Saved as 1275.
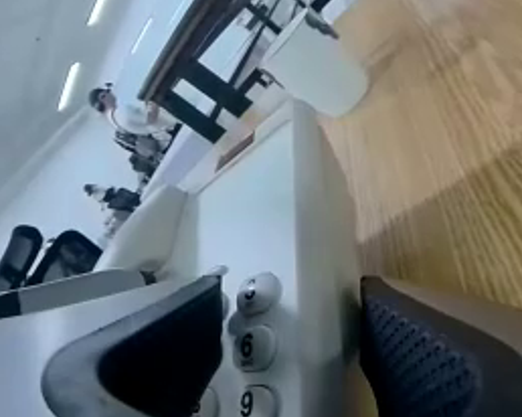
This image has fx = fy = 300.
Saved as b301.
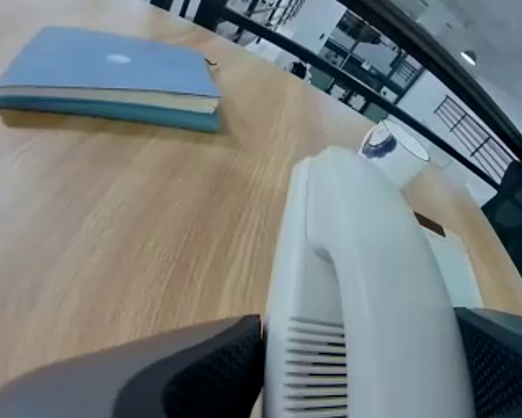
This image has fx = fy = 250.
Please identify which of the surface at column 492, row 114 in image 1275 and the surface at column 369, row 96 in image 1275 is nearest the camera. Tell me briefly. The surface at column 492, row 114 in image 1275.
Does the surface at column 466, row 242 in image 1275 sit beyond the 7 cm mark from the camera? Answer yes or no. Yes.
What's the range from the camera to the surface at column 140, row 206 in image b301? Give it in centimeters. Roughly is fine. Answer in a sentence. I'd estimate 19 cm.
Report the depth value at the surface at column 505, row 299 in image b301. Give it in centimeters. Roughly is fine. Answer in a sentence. The camera is 27 cm from the surface at column 505, row 299 in image b301.
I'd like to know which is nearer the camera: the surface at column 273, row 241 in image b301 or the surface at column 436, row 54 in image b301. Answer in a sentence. It's the surface at column 273, row 241 in image b301.
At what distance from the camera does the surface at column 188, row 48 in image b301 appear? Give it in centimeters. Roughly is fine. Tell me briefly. 39 cm, roughly.
